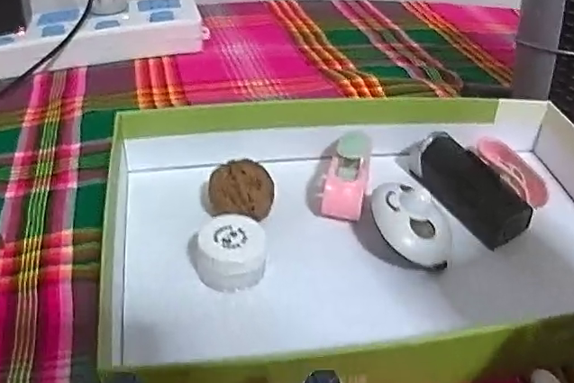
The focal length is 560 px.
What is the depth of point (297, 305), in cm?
21.1
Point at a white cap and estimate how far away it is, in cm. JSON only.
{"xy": [230, 251], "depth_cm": 20.7}
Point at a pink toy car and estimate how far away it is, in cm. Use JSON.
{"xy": [347, 175], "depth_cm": 24.3}
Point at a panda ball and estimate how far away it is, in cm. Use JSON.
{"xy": [410, 227], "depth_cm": 21.4}
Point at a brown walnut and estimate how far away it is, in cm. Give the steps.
Position in the image: (241, 186)
Edges: (207, 184), (275, 192)
Apparent span = √((275 − 207)² + (192 − 184)²) = 68 px
True span ≈ 2.9 cm
Distance from the camera = focal length × true span ÷ apparent span = 560 × 2.9 ÷ 68 = 23.9 cm
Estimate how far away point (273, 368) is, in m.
0.154
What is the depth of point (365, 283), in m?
0.219
